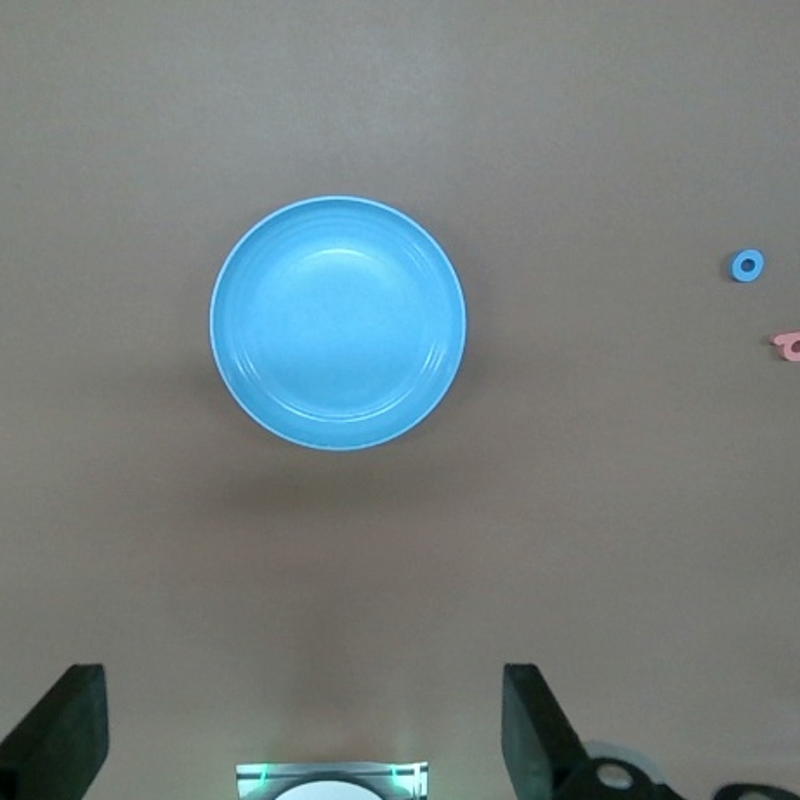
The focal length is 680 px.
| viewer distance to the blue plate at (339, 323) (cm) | 53.4 |
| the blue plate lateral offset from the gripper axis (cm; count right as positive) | 0.2 |
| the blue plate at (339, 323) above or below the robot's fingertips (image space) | above |
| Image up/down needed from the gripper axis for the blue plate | up |
